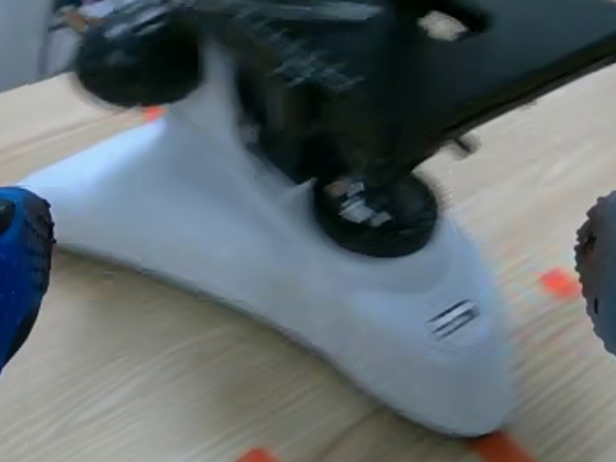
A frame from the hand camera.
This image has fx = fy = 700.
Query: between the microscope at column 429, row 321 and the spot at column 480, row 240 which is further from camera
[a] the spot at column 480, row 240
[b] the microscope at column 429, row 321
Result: a
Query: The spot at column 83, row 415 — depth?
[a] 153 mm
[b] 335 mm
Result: b
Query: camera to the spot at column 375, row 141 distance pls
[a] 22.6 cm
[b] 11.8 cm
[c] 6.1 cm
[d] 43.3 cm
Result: a
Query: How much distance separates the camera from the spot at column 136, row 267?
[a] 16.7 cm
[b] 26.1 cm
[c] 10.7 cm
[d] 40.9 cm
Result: d
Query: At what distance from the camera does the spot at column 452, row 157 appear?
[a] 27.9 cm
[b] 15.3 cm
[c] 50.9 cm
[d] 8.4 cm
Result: c
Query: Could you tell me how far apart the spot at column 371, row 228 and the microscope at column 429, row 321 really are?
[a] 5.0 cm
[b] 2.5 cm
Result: a
